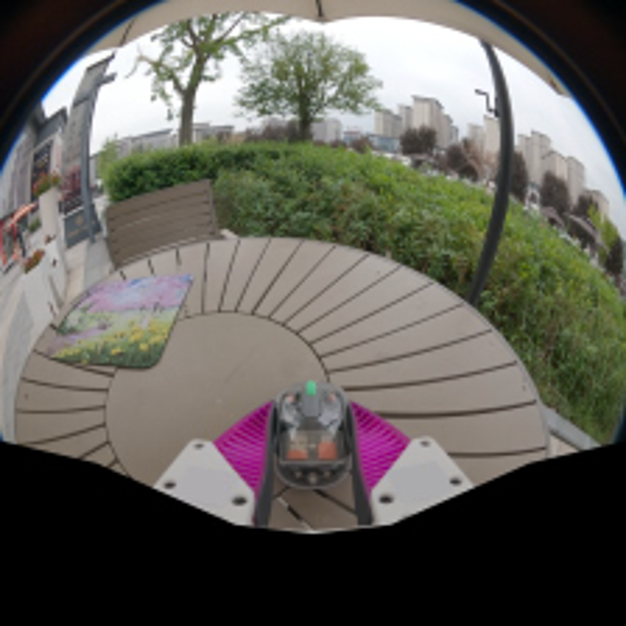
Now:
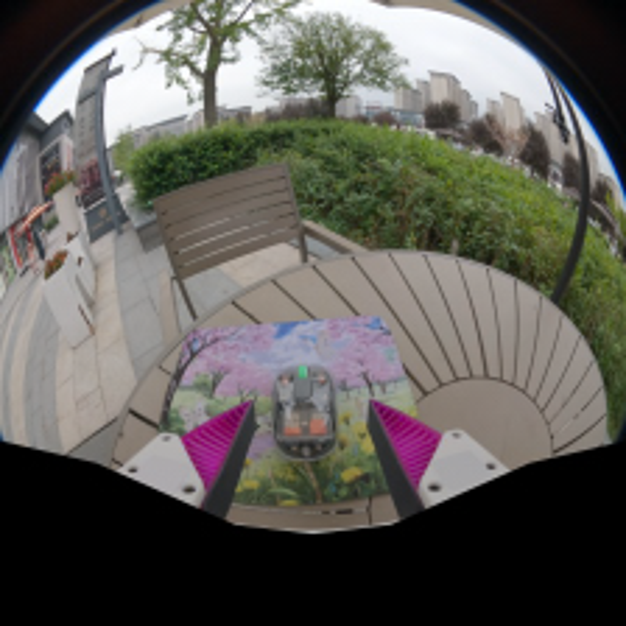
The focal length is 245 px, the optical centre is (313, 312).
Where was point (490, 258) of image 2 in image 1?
[420, 266]
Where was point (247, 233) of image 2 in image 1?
[172, 238]
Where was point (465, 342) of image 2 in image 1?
[254, 290]
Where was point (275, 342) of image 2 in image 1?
[128, 289]
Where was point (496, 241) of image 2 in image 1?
[428, 249]
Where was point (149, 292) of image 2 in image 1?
hidden
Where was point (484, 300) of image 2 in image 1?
[307, 265]
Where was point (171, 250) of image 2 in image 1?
[114, 249]
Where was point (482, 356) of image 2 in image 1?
[264, 300]
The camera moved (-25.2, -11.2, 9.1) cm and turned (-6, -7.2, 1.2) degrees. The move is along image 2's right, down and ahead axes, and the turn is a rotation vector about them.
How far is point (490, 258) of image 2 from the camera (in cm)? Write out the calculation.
In image 1: (420, 266)
Lens distortion: too large to triangulate
Depth by eye ≈ 123.2 cm
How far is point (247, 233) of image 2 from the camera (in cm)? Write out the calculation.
In image 1: (172, 238)
Lens distortion: too large to triangulate
Depth by eye ≈ 79.6 cm
